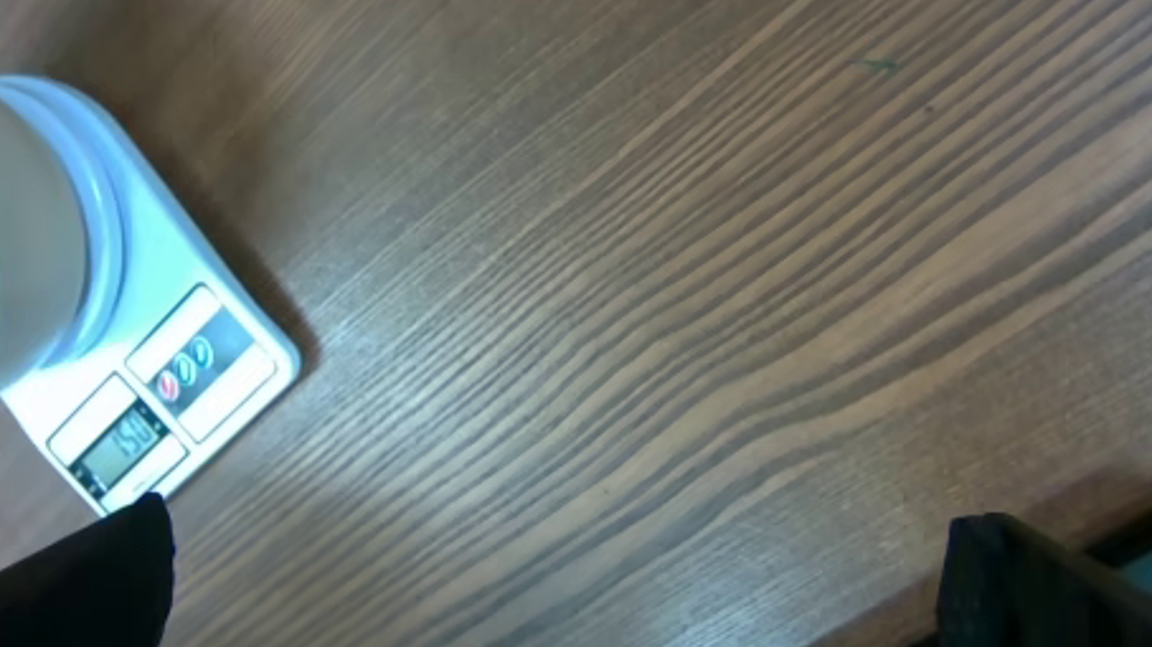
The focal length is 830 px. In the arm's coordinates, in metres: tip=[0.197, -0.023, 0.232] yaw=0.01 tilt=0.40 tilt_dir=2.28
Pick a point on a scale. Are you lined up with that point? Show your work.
Scale: pixel (176, 361)
Going straight down, the gripper lands at: (733, 263)
Offset right in the image ≈ -0.259 m
Offset up in the image ≈ -0.058 m
Image right, in the arm's axes = (cos(yaw), sin(yaw)) = (cos(0.01), sin(0.01)) = (1.000, 0.010)
Image up, in the arm's axes = (-sin(yaw), cos(yaw)) = (-0.010, 1.000)
Move = offset right · image right + offset up · image up = -0.259 · (1.000, 0.010) + (-0.058) · (-0.010, 1.000) = (-0.258, -0.061) m
Goal = tip + move = (0.197, -0.023) + (-0.258, -0.061) = (-0.061, -0.084) m
Distance to move = √((-0.258)² + (-0.061)²) = 0.265 m
Lined up (within 0.02 m)? 0.265 ≥ 0.02, so no
